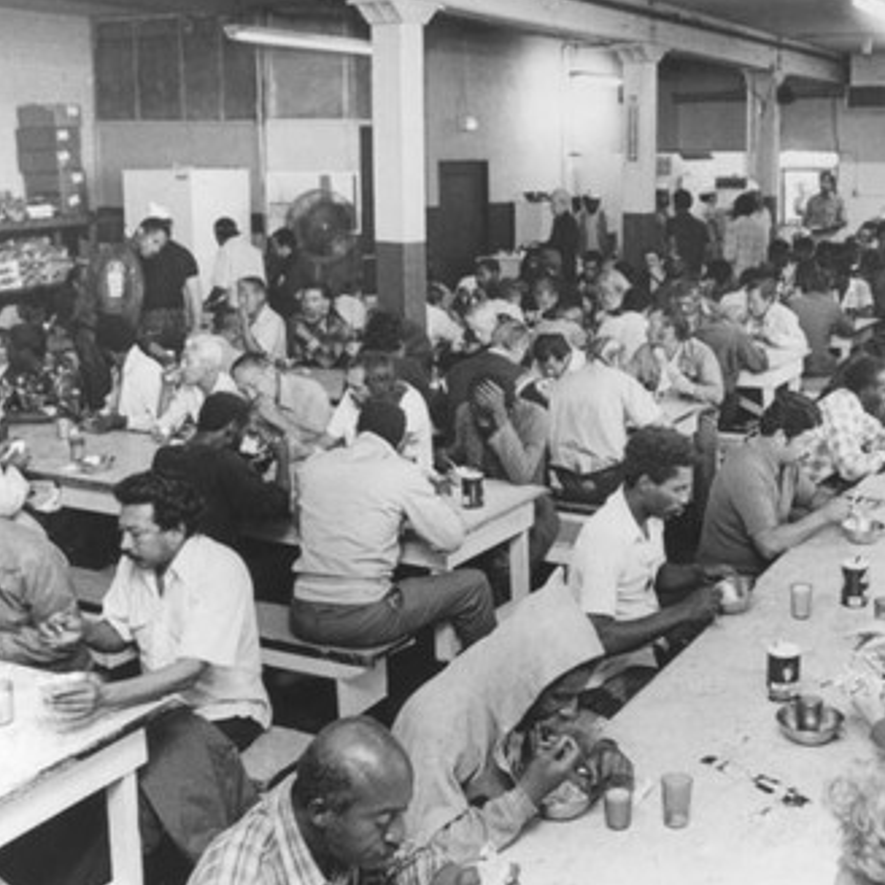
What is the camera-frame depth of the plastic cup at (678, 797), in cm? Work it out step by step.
Edges: (676, 771), (676, 830)
True size parallel to the image plane ~ 14.9 cm
Apparent size = 830 - 771 = 59 px
Focal length ~ 1350 px
Distance from the camera = focal length * true size / apparent size = 1350 * 14.9 / 59 = 340.9 cm
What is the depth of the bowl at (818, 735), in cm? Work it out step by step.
Edges: (775, 722), (843, 728)
True size parallel to the image plane ~ 20.2 cm
Apparent size = sqrt((843 - 775)**2 + (728 - 722)**2) = 68 px
Distance from the camera = focal length * true size / apparent size = 1350 * 20.2 / 68 = 401.0 cm
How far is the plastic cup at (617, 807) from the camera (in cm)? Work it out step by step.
Edges: (617, 787), (617, 831)
True size parallel to the image plane ~ 11.4 cm
Apparent size = 831 - 787 = 44 px
Distance from the camera = focal length * true size / apparent size = 1350 * 11.4 / 44 = 349.8 cm
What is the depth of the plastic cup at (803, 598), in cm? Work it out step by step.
Edges: (801, 581), (801, 620)
True size parallel to the image plane ~ 14.5 cm
Apparent size = 620 - 581 = 39 px
Distance from the camera = focal length * true size / apparent size = 1350 * 14.5 / 39 = 501.9 cm
